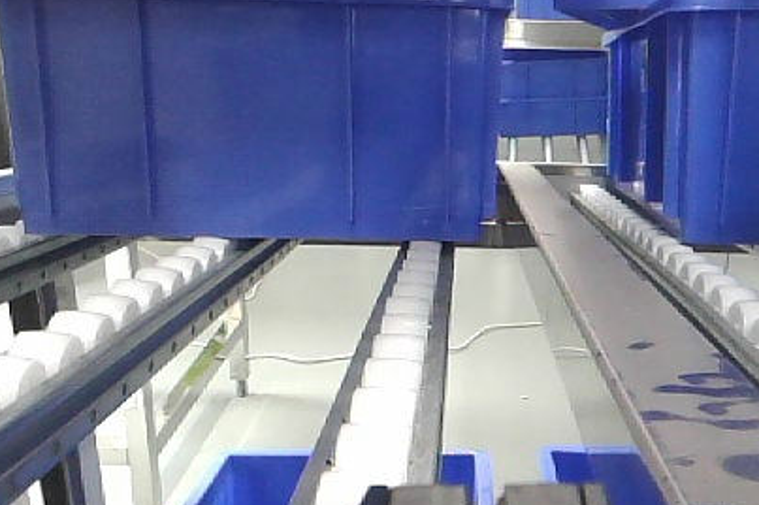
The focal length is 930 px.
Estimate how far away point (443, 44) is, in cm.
60.8
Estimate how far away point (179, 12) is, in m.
0.595
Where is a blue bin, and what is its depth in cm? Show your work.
Pixel: (185, 104)
Endpoints: (9, 101), (493, 111)
Apparent span = sqrt((493 - 9)**2 + (111 - 101)**2) = 484 px
True span ~ 31.5 cm
Distance from the camera = focal length * true span / apparent span = 930 * 31.5 / 484 = 60.5 cm
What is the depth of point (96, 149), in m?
0.620
